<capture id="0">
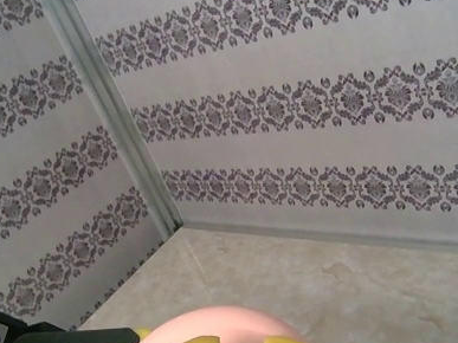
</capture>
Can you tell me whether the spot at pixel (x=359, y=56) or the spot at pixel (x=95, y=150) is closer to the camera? The spot at pixel (x=359, y=56).
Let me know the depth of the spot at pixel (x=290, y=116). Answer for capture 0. About 66.0 cm.
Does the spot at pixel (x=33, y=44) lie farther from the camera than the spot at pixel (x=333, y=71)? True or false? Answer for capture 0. True.
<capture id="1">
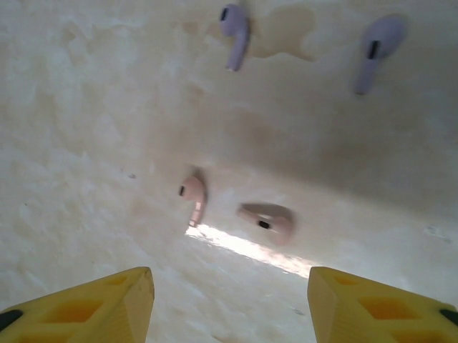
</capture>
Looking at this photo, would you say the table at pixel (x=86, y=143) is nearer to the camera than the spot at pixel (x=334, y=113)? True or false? False.
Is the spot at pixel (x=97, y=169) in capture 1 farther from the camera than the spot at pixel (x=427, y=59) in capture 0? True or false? False.
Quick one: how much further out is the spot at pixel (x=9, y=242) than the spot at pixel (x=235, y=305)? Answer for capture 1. About 7.0 cm.
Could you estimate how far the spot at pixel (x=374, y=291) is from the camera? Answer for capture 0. About 56.7 cm.
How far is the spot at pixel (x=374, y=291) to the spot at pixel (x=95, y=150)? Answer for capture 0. About 54.0 cm.
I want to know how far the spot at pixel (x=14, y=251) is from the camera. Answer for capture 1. About 24.7 cm.
